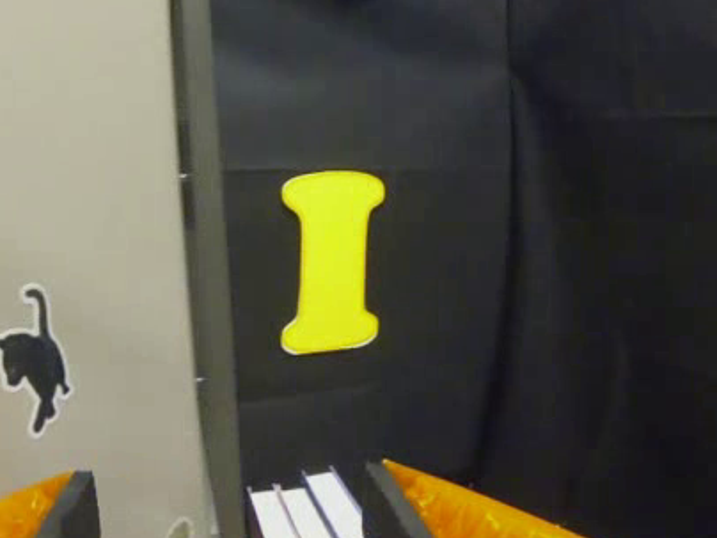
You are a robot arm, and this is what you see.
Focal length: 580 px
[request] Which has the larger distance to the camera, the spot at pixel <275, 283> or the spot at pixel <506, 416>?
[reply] spot at pixel <506, 416>
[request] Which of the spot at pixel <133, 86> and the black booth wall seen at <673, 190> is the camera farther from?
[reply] black booth wall seen at <673, 190>
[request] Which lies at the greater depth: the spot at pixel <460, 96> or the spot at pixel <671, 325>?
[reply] spot at pixel <460, 96>
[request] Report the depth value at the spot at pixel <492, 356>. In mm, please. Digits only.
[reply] 1023
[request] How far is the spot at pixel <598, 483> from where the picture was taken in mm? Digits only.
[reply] 816
